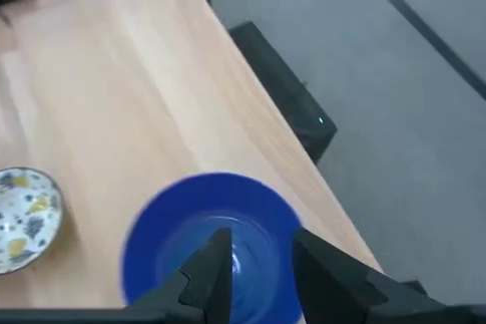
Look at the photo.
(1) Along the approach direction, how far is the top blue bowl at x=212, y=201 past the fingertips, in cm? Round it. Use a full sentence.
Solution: The approach-axis offset between the TCP and the top blue bowl at x=212, y=201 is 11cm.
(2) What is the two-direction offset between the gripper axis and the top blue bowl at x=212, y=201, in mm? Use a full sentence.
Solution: In the gripper frame, pointing the fingers straight at the top blue bowl at x=212, y=201 calls for a shift of 23mm left and 35mm down.
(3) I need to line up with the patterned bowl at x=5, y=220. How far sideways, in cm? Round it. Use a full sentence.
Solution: The lateral move that lines the hand up with the patterned bowl at x=5, y=220 is 28cm left.
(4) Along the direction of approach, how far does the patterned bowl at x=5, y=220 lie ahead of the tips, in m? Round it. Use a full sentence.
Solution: For the fingertips to be even with the patterned bowl at x=5, y=220, the arm must advance 0.25m.
